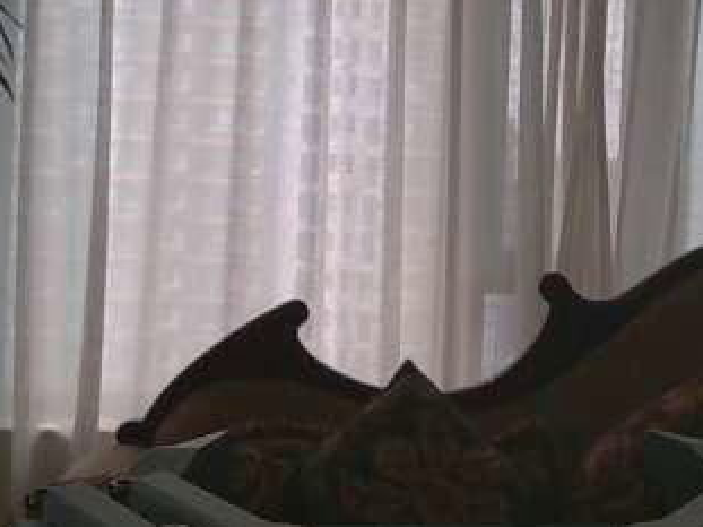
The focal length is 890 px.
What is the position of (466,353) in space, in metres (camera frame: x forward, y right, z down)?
(2.445, 0.318, 0.247)

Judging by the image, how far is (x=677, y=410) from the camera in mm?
1643

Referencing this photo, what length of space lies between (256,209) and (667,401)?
120.5cm

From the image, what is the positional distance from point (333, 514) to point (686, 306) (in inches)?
35.34

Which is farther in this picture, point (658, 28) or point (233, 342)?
point (658, 28)

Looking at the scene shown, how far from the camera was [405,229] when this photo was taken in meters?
2.432

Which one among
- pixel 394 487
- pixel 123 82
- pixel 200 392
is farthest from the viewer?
pixel 123 82

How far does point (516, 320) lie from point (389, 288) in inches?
14.46

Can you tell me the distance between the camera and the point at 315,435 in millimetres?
1574

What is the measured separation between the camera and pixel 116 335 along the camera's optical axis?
2.396m

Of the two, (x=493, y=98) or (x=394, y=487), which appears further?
(x=493, y=98)

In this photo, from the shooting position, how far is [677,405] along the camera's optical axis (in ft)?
5.424

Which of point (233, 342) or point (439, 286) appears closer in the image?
point (233, 342)

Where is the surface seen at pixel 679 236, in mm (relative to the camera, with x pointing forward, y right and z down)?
(2493, 937, -79)

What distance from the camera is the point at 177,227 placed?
2398 mm

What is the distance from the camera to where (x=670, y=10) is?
2.482m

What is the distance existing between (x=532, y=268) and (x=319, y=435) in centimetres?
107.7

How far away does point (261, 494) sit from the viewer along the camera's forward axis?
1.509 meters

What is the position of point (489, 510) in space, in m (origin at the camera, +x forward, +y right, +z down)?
(1.457, 0.227, 0.404)

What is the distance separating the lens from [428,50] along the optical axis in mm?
2424

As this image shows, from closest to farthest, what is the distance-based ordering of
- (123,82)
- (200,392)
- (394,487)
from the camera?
(394,487) < (200,392) < (123,82)

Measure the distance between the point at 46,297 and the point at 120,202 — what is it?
1.042ft

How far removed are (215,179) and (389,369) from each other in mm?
693
